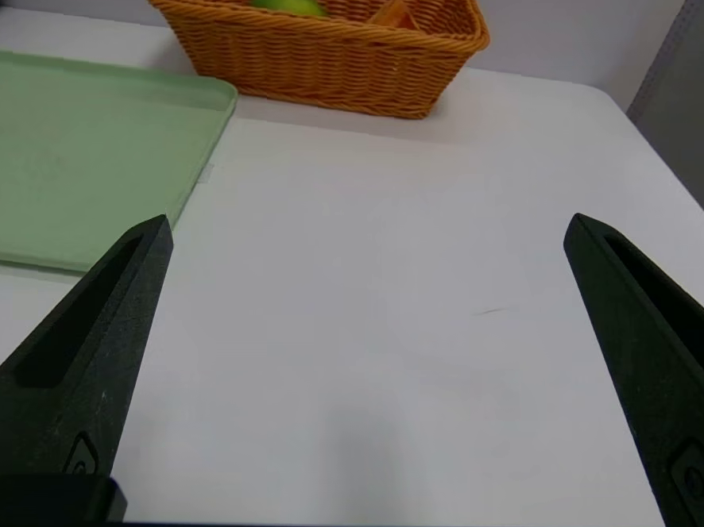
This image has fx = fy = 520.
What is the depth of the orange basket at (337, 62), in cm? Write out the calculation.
Real size ≈ 25.6 cm
Edge pixels: (166, 18), (470, 55)
Size in pixels = √((470 − 166)² + (55 − 18)²) = 306 px
Depth = focal length × real size / size in pixels = 520 × 25.6 / 306 = 43.5 cm
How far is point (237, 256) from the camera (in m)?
0.318
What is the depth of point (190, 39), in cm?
44.8
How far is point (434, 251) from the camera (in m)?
0.341
